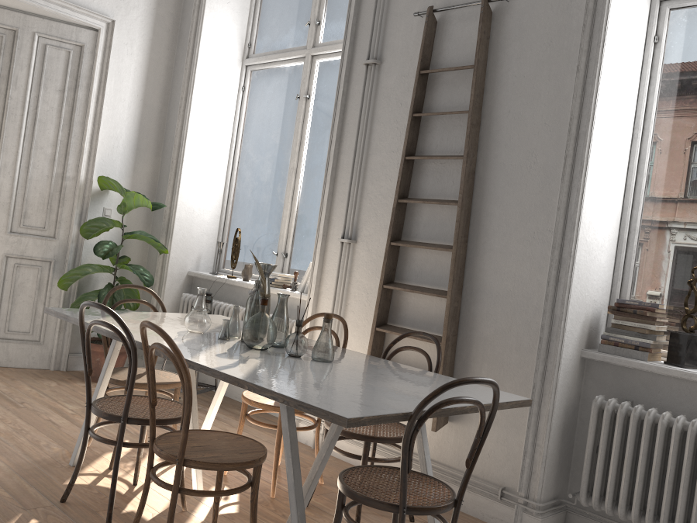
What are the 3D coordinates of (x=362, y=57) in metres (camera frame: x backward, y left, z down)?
(-4.51, -0.09, -1.35)

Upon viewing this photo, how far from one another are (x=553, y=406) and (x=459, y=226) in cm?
105

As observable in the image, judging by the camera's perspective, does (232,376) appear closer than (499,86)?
Yes

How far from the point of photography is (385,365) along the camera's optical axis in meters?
3.17

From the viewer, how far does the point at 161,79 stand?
6077 millimetres

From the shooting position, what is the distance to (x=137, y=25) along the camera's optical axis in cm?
586

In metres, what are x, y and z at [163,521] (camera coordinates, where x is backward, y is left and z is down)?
(-3.02, 0.81, 1.13)

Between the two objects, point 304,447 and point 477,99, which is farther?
point 304,447

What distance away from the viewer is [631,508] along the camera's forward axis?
325 cm

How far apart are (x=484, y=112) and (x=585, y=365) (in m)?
1.47

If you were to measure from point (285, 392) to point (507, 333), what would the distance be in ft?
5.47

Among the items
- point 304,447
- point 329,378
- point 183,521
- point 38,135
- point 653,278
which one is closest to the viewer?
point 329,378

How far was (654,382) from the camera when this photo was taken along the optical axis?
332 centimetres

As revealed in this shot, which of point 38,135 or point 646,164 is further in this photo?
point 38,135

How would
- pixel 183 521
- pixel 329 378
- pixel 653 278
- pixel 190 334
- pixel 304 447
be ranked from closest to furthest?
pixel 329 378
pixel 183 521
pixel 190 334
pixel 653 278
pixel 304 447

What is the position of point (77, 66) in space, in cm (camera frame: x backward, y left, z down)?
(-561, 221, -159)

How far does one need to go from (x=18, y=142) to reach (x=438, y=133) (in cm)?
346

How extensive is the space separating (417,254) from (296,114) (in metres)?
2.18

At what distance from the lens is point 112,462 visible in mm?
3562

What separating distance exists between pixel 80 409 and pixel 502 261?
9.66ft

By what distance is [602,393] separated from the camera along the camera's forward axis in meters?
3.49

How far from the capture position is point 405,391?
260 centimetres

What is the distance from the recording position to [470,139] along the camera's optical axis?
375 cm
